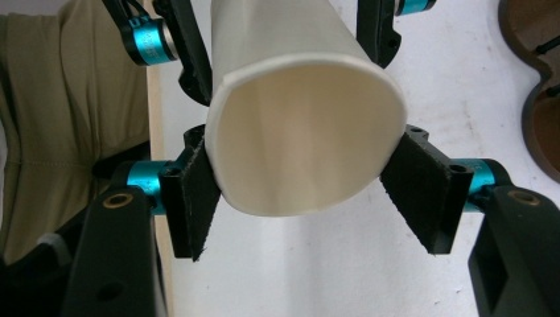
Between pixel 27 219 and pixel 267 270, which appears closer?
pixel 267 270

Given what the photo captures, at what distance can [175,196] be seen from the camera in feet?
0.242

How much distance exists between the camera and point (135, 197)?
70 millimetres

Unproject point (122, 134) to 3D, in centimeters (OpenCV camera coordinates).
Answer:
(-19.4, -3.0, 35.3)

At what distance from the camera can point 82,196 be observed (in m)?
0.339

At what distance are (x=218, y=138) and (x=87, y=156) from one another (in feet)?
1.104

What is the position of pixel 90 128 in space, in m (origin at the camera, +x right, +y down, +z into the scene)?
(-0.225, -0.035, 0.339)

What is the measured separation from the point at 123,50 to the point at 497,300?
0.400 metres

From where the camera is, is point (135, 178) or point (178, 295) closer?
point (135, 178)

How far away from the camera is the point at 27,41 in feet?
1.065

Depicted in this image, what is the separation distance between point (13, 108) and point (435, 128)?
419 millimetres

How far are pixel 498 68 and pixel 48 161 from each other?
1.508ft

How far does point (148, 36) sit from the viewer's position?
102 mm

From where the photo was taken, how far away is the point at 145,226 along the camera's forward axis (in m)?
0.062

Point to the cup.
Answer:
[304,152]

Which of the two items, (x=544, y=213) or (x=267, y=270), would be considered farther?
(x=267, y=270)

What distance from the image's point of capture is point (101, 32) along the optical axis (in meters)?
0.343

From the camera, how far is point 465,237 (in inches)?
9.02
